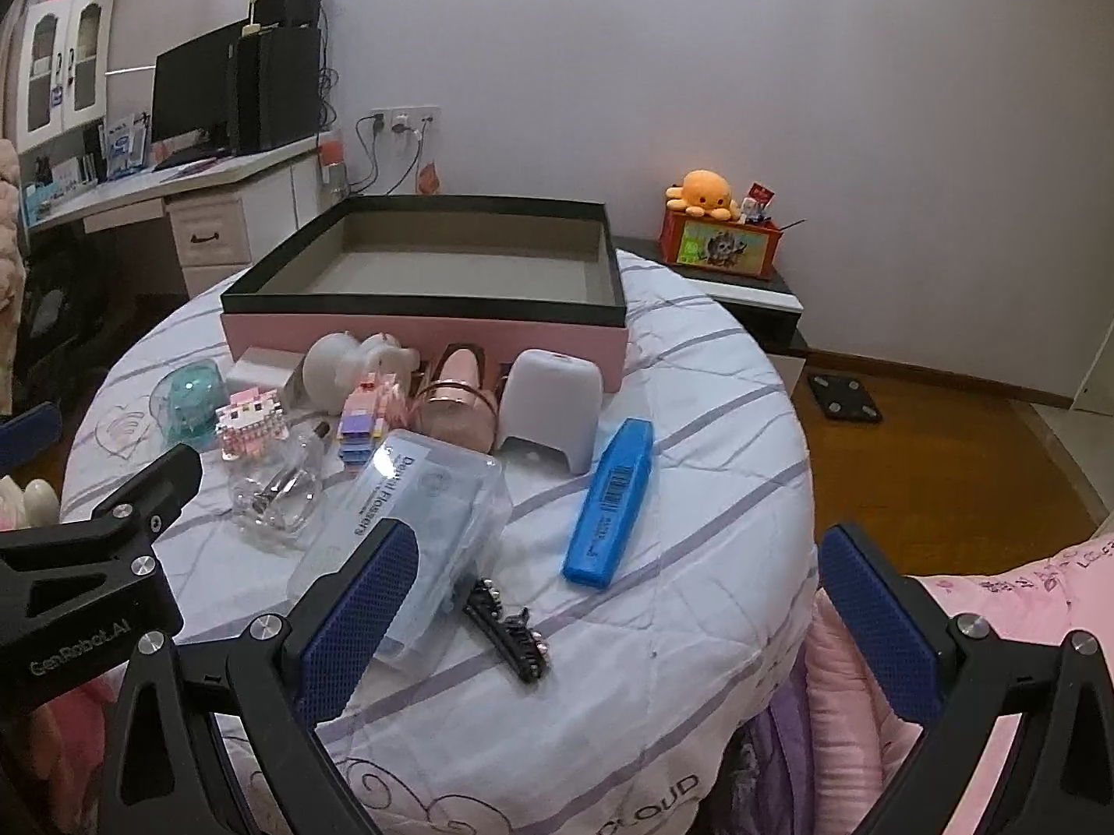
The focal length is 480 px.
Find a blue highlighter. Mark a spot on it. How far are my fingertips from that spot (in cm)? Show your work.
Where the fingertips would meet: pixel (618, 522), depth ≈ 12.9 cm
Blue highlighter: pixel (617, 490), depth ≈ 22.3 cm
Ahead = object depth - fingertip depth = 22.3 - 12.9 = 9.4 cm
Right of the fingertips ≈ 0.0 cm
Down from the fingertips ≈ 1.1 cm
Straight-line distance = √(ahead² + right² + down²) = √(9.4² + 0.0² + 1.1²) = 9.5 cm
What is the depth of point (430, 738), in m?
0.126
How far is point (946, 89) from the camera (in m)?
1.135
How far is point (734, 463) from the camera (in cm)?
26.6
